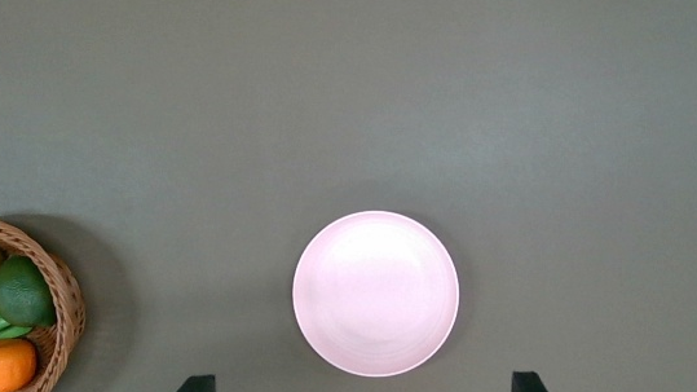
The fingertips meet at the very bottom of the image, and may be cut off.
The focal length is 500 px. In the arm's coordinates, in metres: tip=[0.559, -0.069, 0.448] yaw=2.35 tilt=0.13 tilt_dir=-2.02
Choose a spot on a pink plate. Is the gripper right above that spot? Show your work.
Pink plate: pixel (375, 278)
Going straight down, the gripper lands at: (402, 252)
Error right in the picture ≈ -0.032 m
Error up in the picture ≈ -0.031 m
Picture right, in the arm's axes = (cos(yaw), sin(yaw)) = (cos(2.35), sin(2.35)) = (-0.703, 0.711)
Picture up, in the arm's axes = (-sin(yaw), cos(yaw)) = (-0.711, -0.703)
Move = error right * picture right + error up * picture up = -0.032 * (-0.703, 0.711) + (-0.031) * (-0.711, -0.703) = (0.045, -0.001) m
Target = tip + move = (0.559, -0.069) + (0.045, -0.001) = (0.604, -0.070) m
Length of the move = sqrt(0.045^2 + (-0.001)^2) = 0.045 m
Lined up (within 0.02 m)? 0.045 >= 0.02, so no
